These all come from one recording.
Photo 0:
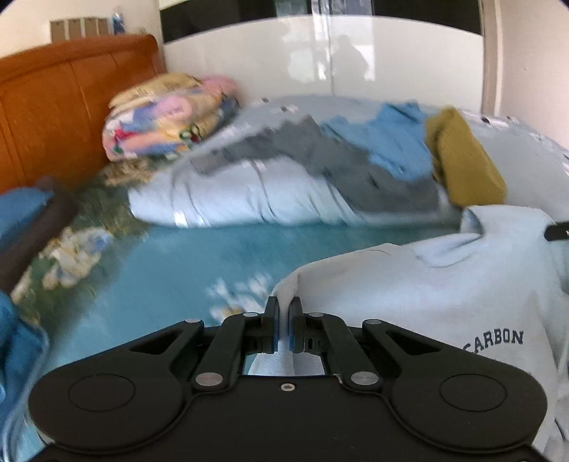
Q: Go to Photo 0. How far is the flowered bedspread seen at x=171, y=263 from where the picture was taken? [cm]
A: 38.6 centimetres
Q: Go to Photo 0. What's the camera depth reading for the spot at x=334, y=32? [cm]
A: 121.3 centimetres
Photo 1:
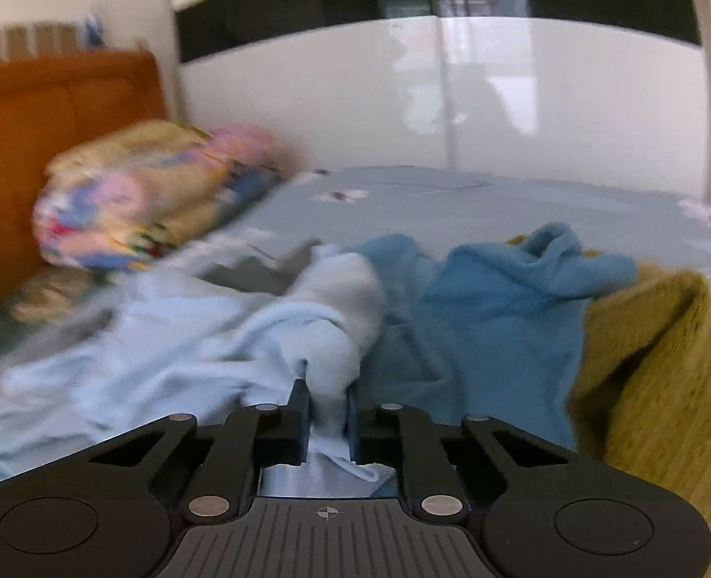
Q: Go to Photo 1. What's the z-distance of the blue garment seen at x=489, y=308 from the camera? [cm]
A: 21.3 centimetres
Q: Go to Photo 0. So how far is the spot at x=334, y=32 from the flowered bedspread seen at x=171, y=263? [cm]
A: 156.9 centimetres
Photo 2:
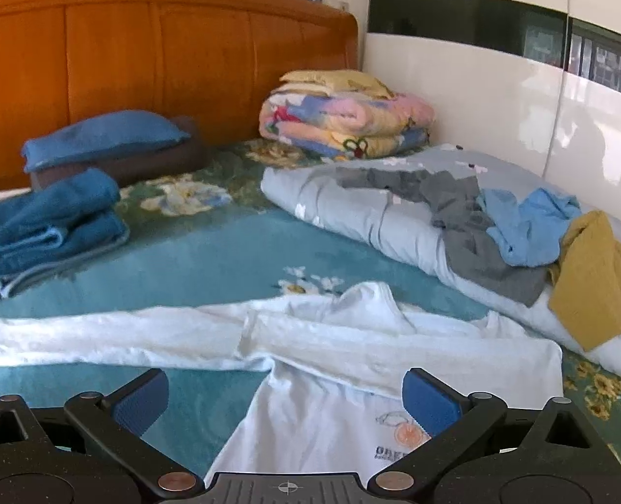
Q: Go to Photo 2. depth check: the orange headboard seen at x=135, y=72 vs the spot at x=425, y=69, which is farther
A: The spot at x=425, y=69
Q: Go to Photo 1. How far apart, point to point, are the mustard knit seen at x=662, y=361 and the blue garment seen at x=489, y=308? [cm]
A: 10.3 centimetres
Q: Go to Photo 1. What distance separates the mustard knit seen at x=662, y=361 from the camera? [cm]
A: 13.2 centimetres
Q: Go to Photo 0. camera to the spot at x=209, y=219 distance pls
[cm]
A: 43.0 centimetres
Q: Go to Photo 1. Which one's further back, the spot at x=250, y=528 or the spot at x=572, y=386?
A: The spot at x=572, y=386
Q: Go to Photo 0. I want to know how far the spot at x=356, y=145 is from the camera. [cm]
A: 40.9 centimetres
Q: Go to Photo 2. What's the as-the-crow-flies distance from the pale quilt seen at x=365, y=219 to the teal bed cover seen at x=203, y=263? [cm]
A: 27.3 centimetres
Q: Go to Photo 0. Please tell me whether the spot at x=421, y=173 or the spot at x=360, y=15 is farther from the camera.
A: The spot at x=360, y=15
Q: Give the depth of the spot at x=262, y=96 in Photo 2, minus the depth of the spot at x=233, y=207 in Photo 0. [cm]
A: 86.0 centimetres
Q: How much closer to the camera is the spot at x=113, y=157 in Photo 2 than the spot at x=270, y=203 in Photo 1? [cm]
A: 13.4 centimetres
